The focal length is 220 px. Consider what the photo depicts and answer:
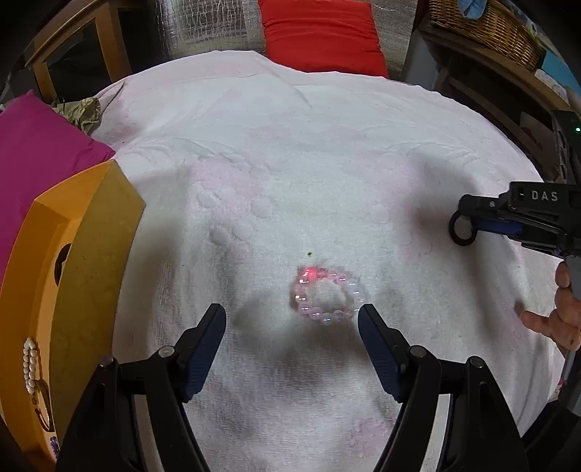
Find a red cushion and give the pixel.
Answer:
(321,34)

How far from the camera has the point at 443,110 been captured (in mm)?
335

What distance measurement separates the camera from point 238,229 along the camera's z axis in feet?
0.563

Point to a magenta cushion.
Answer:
(39, 153)

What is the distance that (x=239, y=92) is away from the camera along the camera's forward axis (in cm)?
31.9

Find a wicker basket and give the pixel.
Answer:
(486, 25)

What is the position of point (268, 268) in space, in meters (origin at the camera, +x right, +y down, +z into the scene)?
(-0.015, 0.014, 0.155)

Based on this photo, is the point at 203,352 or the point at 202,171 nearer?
the point at 203,352

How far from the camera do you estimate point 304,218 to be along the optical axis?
0.585ft

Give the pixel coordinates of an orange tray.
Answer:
[77,268]

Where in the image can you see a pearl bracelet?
(29, 363)

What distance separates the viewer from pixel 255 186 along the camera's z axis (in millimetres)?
193

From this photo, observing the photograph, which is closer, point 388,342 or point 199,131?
point 388,342

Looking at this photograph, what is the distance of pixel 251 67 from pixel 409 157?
0.350 metres

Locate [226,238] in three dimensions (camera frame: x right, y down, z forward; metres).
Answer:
(-0.049, -0.008, 0.167)

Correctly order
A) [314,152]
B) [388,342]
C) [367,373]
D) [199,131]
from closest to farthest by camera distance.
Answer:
1. [388,342]
2. [367,373]
3. [314,152]
4. [199,131]

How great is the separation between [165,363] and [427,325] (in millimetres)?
157

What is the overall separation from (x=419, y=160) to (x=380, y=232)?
4.98 inches

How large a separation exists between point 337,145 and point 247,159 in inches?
3.87

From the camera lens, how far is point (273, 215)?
0.588 feet

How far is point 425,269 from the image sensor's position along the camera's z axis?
0.496 ft

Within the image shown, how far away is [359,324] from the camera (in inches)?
4.50
